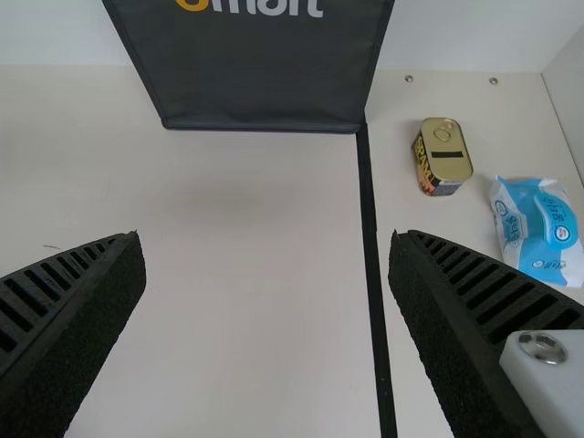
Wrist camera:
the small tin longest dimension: 109 millimeters
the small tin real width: 65 millimeters
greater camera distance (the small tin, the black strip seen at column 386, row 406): the small tin
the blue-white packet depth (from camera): 414 millimeters
